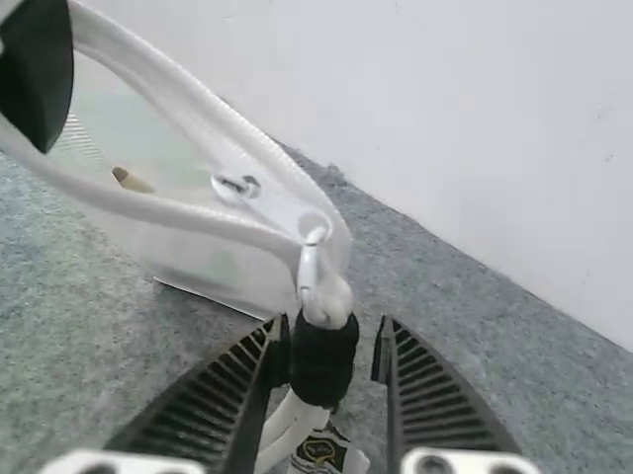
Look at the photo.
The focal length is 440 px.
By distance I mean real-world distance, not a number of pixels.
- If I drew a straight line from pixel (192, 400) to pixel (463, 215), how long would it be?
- 362 millimeters
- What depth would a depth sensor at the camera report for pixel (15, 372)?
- 222 millimeters
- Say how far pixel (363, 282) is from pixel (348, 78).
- 234 millimeters
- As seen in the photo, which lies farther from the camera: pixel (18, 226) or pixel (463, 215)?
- pixel (463, 215)
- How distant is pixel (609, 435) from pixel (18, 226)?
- 412 millimeters
